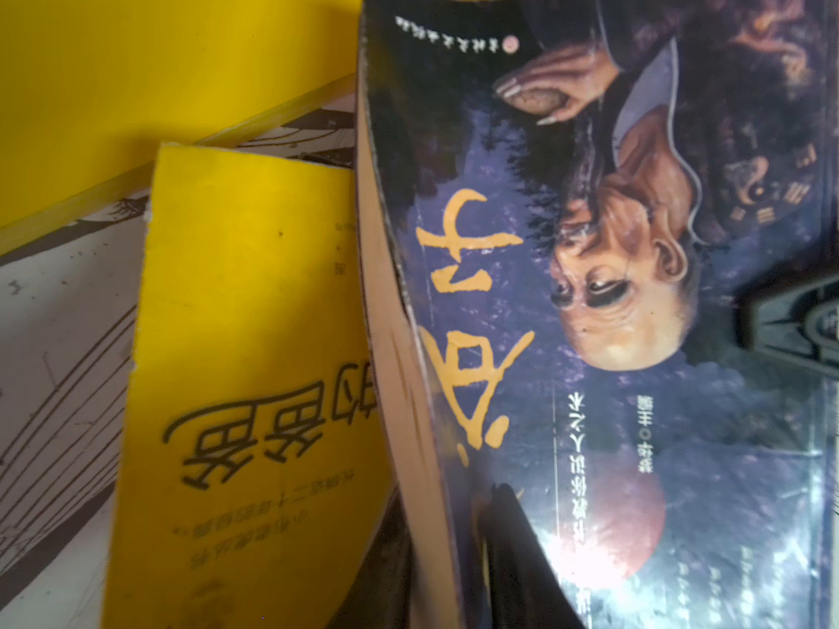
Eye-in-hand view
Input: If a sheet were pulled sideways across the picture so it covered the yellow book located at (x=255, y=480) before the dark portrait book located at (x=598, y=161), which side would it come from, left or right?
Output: left
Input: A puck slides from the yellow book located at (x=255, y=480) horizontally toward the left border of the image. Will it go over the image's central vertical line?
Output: no
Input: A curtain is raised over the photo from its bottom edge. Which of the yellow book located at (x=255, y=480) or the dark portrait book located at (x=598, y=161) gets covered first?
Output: the yellow book
